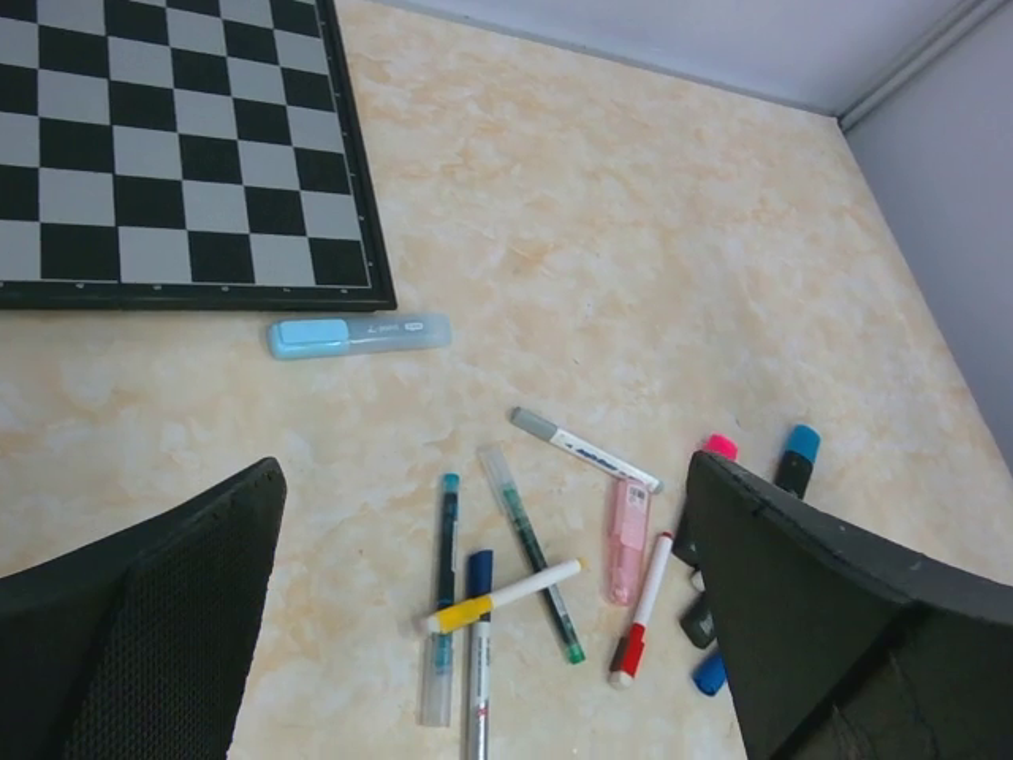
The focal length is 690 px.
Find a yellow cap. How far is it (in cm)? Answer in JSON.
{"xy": [456, 616], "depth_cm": 37.1}
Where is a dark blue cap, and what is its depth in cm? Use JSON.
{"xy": [801, 444], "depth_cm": 56.6}
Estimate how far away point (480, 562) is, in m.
0.405
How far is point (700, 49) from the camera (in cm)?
75.5
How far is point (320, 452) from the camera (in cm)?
40.0
